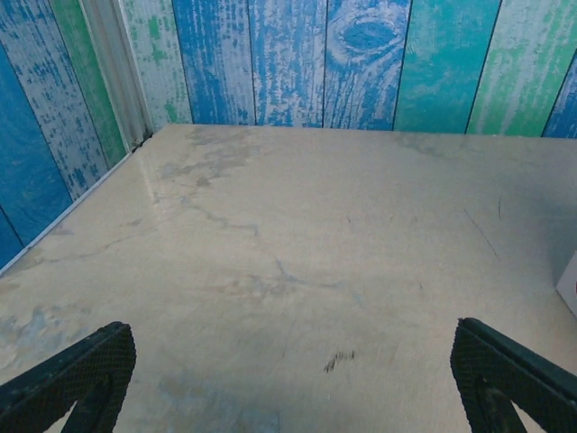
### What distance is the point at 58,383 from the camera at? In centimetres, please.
That's 6.6 centimetres.

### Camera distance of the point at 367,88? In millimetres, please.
456 millimetres from the camera.

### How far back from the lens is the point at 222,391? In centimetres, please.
Maybe 19.3 centimetres.

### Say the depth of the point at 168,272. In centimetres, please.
Somewhere near 26.6 centimetres.

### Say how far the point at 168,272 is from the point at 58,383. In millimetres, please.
Approximately 205 millimetres.

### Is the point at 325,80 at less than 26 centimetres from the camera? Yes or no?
no

